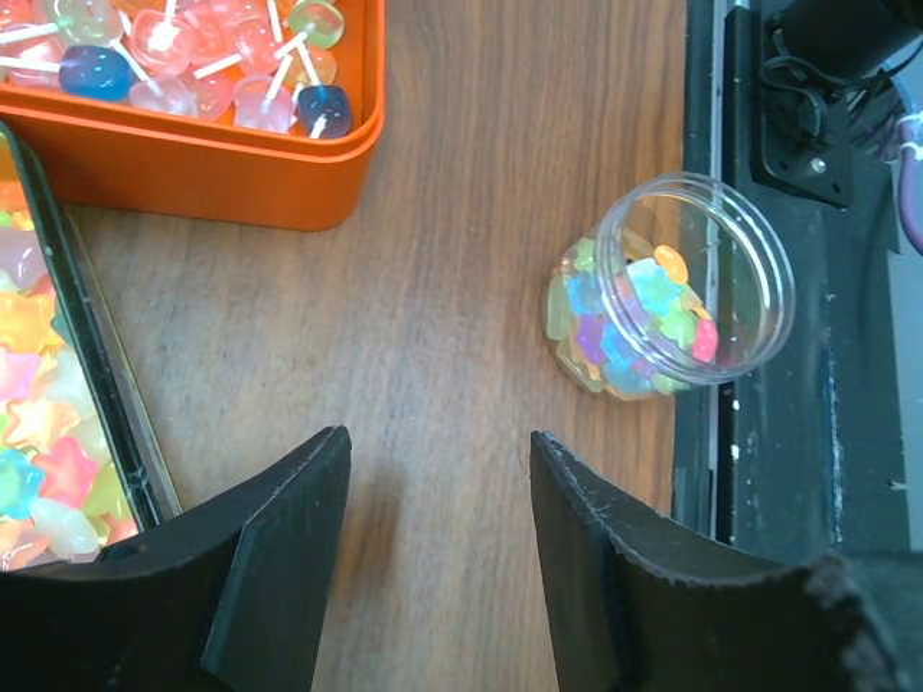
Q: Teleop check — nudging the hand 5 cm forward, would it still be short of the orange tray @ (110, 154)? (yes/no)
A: Yes.
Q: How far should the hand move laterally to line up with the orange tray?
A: Left: 10.1 cm.
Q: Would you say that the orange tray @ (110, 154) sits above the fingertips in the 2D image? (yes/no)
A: Yes.
